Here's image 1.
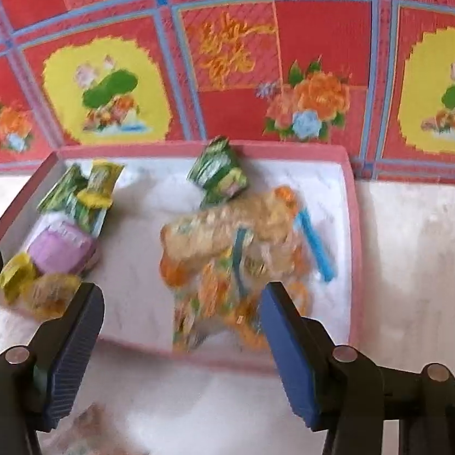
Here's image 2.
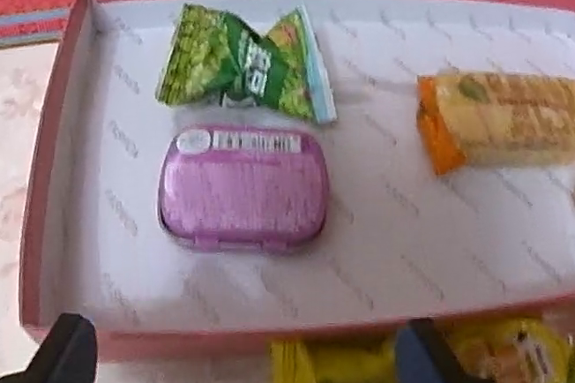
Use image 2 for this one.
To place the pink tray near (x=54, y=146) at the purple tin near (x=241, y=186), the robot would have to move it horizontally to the right in the image.
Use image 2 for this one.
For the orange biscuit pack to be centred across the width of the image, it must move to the left.
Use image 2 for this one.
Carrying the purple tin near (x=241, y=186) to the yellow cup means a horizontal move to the right in the frame.
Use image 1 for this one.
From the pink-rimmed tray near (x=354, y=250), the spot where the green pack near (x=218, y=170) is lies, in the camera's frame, 8.0 cm left, 5.2 cm up and 5.3 cm forward.
